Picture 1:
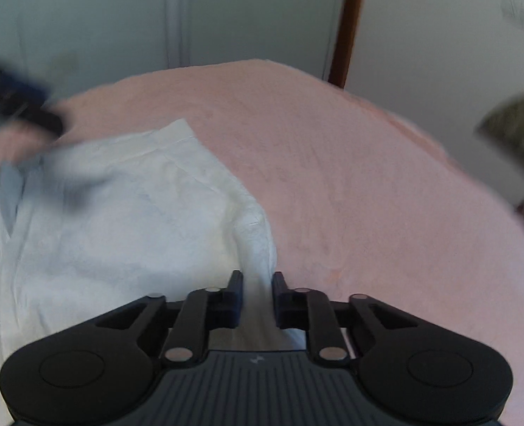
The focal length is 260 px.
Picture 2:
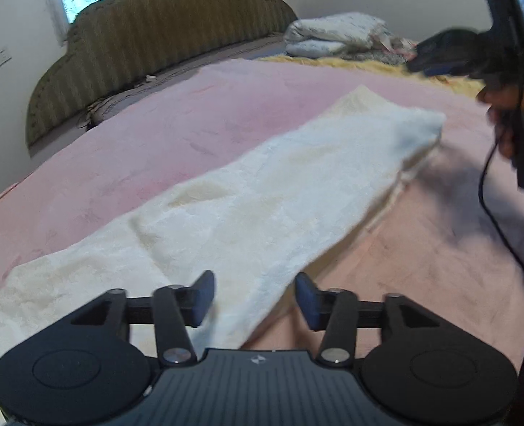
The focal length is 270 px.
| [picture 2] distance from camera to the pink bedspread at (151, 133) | 45.7 centimetres |
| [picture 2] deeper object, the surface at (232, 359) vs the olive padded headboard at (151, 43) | the olive padded headboard at (151, 43) |
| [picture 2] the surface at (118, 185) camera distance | 33.7 centimetres |
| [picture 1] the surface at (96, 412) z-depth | 3.2 centimetres |
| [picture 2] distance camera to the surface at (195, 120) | 45.5 centimetres |
